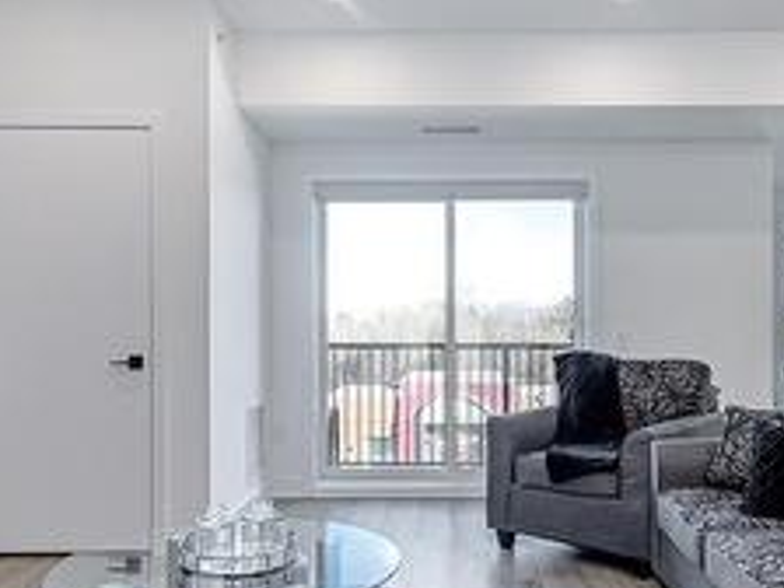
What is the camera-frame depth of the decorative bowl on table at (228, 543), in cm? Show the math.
Edge pixels: (177, 547), (294, 547)
Actual size parallel to the image plane ~ 33.8 cm
Size in the image = 294 - 177 = 117 px
Focal length ~ 860 px
Distance = focal length * actual size / size in the image = 860 * 33.8 / 117 = 248.4 cm
